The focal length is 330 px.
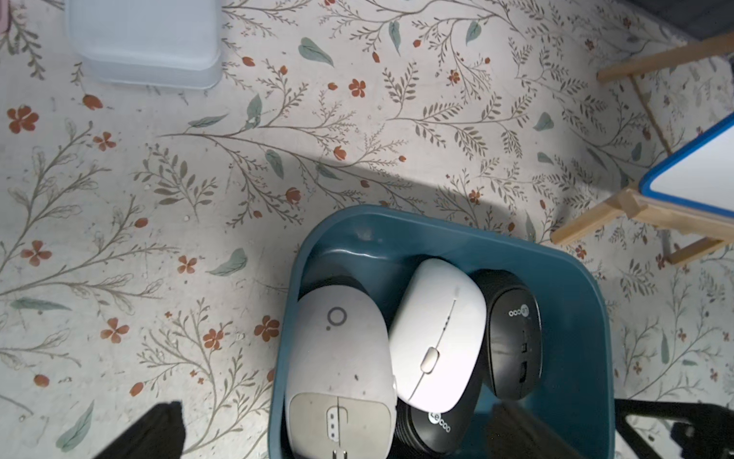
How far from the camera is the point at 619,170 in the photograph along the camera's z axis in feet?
1.367

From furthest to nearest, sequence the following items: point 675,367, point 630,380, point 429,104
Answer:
point 675,367 → point 630,380 → point 429,104

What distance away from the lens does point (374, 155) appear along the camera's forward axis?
0.282 m

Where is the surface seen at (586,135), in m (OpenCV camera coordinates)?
(0.246, -0.099, 0.403)

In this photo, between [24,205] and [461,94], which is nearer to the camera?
[24,205]

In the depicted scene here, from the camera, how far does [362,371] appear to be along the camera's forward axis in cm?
17.2

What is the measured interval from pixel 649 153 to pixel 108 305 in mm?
585

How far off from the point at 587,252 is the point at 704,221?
91mm

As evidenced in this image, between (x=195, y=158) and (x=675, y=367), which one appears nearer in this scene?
(x=195, y=158)

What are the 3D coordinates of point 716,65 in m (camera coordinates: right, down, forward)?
(0.520, -0.231, 0.555)

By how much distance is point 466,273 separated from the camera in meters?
0.295

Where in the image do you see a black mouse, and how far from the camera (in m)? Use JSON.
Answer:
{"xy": [435, 430], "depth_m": 0.227}

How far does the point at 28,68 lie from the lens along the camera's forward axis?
0.609 ft

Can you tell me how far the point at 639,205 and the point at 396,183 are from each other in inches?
7.21

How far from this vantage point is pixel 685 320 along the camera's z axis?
42.0 cm

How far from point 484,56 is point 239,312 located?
335 millimetres

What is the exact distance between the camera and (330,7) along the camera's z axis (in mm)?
288

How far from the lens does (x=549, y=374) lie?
289 millimetres
